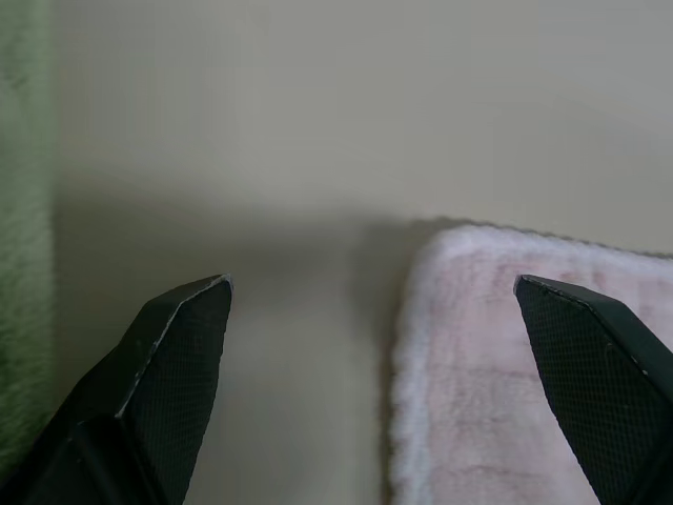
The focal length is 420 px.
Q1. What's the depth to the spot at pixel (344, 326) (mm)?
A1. Maybe 113 mm.

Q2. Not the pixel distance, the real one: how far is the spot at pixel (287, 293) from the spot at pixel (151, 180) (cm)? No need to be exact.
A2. I'd say 4 cm.

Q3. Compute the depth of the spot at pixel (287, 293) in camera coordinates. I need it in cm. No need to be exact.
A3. 11 cm, roughly.

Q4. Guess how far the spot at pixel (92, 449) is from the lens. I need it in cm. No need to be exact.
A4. The camera is 6 cm from the spot at pixel (92, 449).

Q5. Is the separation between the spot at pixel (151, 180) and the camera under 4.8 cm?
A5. no

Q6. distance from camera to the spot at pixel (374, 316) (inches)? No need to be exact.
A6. Roughly 5 in.

